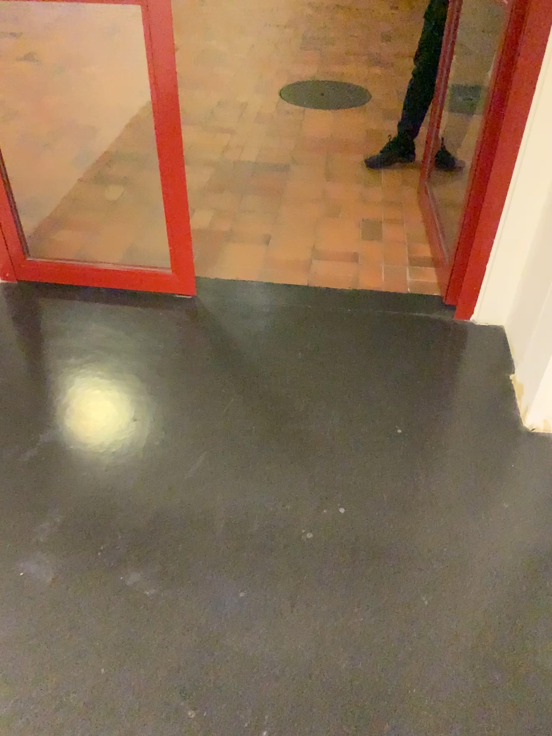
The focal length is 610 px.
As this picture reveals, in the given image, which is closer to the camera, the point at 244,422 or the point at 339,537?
the point at 339,537

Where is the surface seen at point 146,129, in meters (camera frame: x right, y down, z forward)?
(-0.83, -1.50, 3.96)

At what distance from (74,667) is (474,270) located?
1.74m

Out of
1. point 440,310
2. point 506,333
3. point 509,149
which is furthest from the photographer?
point 440,310

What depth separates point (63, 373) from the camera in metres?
2.08

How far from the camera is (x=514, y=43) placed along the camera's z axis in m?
1.78

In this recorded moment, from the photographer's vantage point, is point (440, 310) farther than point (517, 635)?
Yes

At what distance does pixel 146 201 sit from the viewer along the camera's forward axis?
308 centimetres

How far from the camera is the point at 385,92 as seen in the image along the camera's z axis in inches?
187

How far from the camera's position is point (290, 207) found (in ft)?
10.0

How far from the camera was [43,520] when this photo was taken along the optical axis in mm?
1615

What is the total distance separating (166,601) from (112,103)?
3.83 meters

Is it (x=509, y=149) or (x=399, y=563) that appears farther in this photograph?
(x=509, y=149)

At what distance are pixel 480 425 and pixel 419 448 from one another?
8.9 inches

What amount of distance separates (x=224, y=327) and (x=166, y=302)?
0.97ft

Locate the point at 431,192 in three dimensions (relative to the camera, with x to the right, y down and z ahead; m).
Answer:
(0.82, -0.88, 3.20)

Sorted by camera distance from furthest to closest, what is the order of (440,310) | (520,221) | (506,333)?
1. (440,310)
2. (506,333)
3. (520,221)

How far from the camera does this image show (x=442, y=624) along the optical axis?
1.41 m

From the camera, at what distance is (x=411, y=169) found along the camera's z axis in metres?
3.44

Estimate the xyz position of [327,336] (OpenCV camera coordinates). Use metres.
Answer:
(0.20, -0.09, 2.26)

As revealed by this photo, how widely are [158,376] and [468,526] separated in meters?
1.09

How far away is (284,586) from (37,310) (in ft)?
4.90

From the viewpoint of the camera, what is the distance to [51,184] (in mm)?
3027
